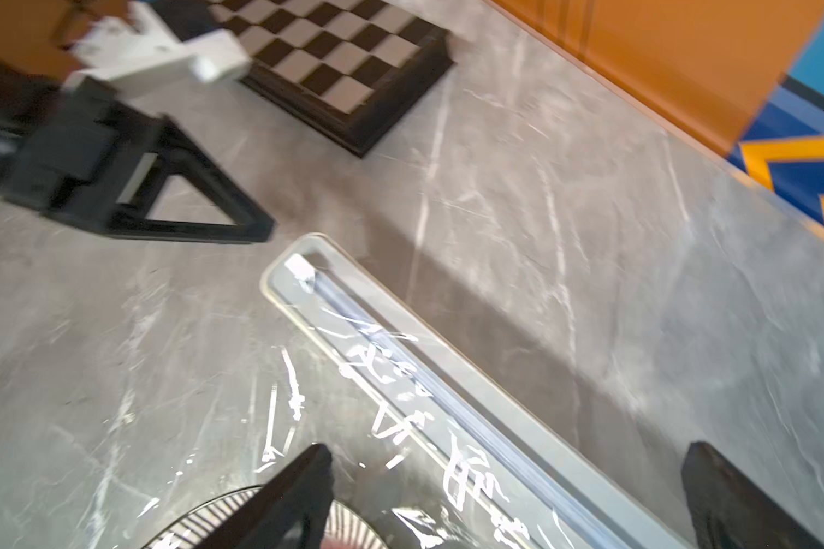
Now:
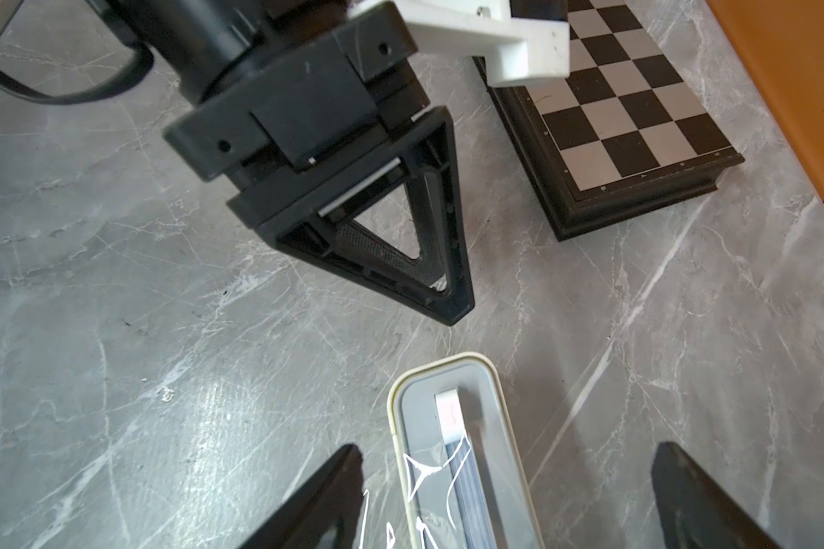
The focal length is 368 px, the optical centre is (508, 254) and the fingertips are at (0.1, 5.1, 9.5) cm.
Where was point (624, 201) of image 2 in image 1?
[386, 105]
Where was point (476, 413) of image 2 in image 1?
[322, 262]
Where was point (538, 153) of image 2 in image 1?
[309, 109]
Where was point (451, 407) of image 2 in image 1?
[299, 264]
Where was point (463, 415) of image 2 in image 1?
[312, 265]
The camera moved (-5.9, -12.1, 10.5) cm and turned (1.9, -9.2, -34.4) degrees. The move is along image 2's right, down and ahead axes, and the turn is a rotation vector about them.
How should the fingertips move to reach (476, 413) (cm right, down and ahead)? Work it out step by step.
In image 1: (322, 262)
Lens distortion: small
Without the rotation = (322, 262) rotated by (-1.9, 9.2, 34.4) degrees = (411, 189)
Shift in y = 189 - 413 = -224 px
Pixels from centre = 189 - 254 = -65 px
Depth = (focal length × move down - pixels from centre × move ahead) / shift = (368 × (-12.1) - (-65) × 10.5) / (-224) = (-4452.8 - (-682.5)) / (-224) = -3770.3 / (-224) = 16.8 cm
Right of the camera ≈ -1.5 cm
Down from the camera ≈ 6.8 cm
From the fingertips = (right, down, depth) - fingertips = (-1.5, 6.8, 16.8) - (0.1, 5.1, 9.5) = (-1.6, 1.7, 7.3) cm
Is that point where the fingertips would close? no
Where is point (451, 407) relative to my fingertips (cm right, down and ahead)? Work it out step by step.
In image 1: (299, 264)
Lens distortion: small
Without the rotation = (299, 264) rotated by (-1.9, 9.2, 34.4) degrees = (393, 180)
Shift in y = 180 - 407 = -227 px
Pixels from centre = 180 - 254 = -74 px
Depth = (focal length × move down - pixels from centre × move ahead) / shift = (368 × (-12.1) - (-74) × 10.5) / (-227) = (-4452.8 - (-777)) / (-227) = -3675.8 / (-227) = 16.2 cm
Right of the camera ≈ -2.5 cm
Down from the camera ≈ 6.3 cm
From the fingertips = (right, down, depth) - fingertips = (-2.5, 6.3, 16.2) - (0.1, 5.1, 9.5) = (-2.6, 1.2, 6.7) cm
Is that point where the fingertips would close? no
